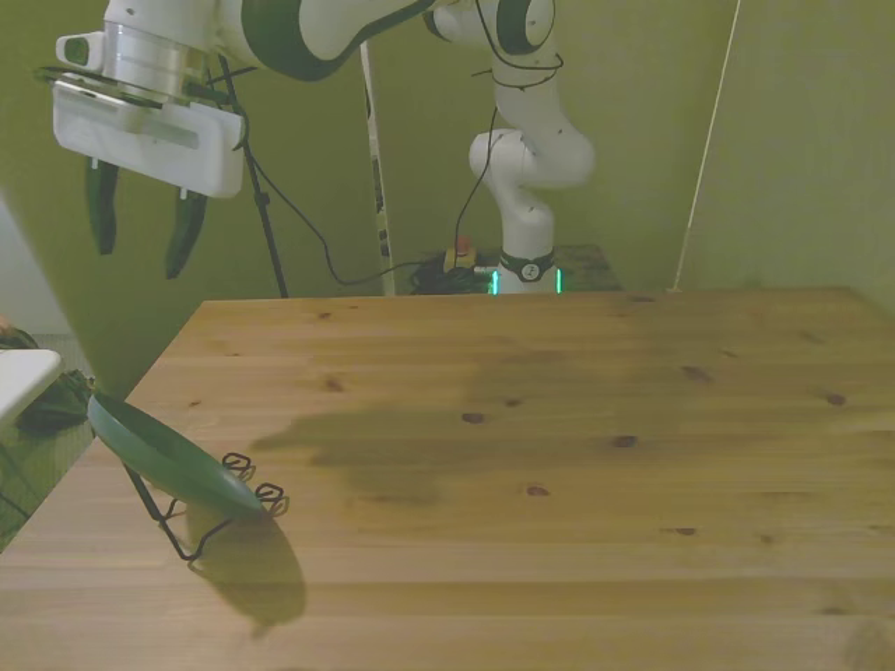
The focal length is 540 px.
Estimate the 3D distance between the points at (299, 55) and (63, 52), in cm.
22.2
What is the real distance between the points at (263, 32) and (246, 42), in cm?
4.3
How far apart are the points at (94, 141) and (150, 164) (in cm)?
6.7
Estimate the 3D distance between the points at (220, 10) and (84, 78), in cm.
14.2
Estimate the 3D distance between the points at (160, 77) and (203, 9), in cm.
7.5
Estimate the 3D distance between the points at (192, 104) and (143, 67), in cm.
4.6
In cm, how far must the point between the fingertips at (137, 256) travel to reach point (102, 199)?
6.5
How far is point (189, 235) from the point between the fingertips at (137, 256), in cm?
6.8
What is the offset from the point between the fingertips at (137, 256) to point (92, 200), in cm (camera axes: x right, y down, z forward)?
-3.7, -5.5, -1.6
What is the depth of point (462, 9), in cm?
78.1
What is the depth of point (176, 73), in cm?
49.3
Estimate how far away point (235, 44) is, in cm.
53.0
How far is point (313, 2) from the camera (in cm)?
47.6
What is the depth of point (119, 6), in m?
0.467
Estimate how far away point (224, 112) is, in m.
0.506
